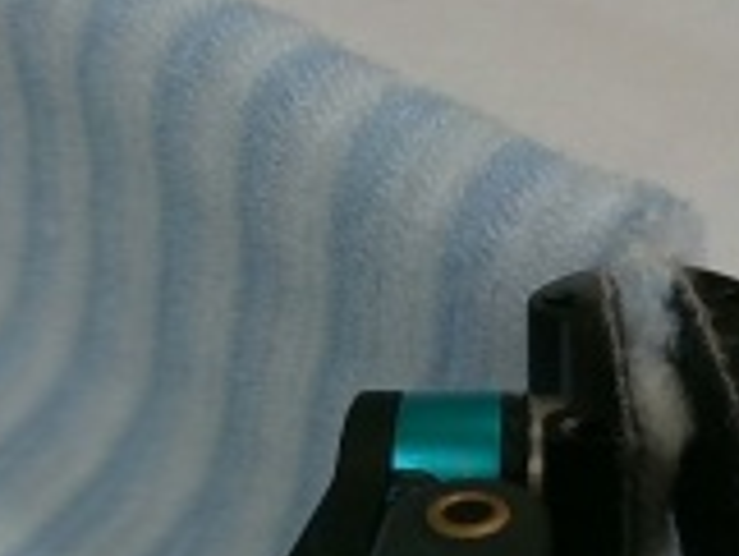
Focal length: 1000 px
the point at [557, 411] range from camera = 3.1 in
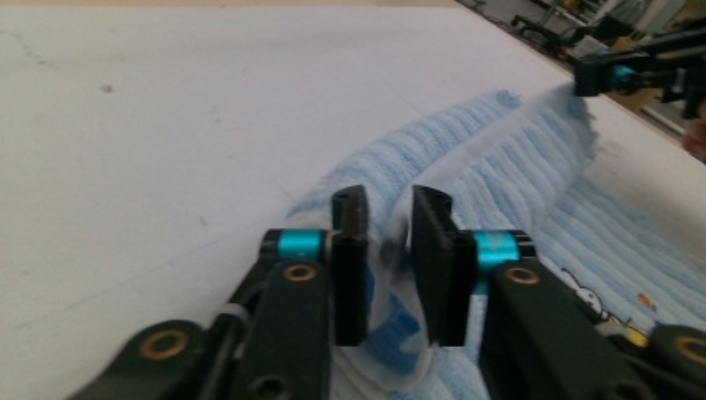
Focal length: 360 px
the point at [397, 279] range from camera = 4.4 in
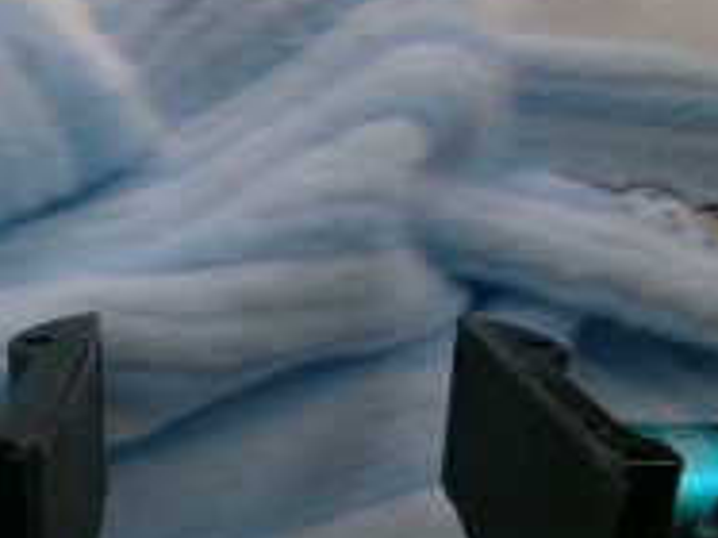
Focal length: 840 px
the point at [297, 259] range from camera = 4.9 in
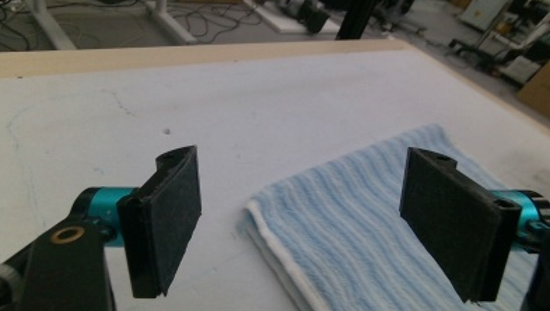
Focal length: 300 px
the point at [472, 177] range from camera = 12.3 in
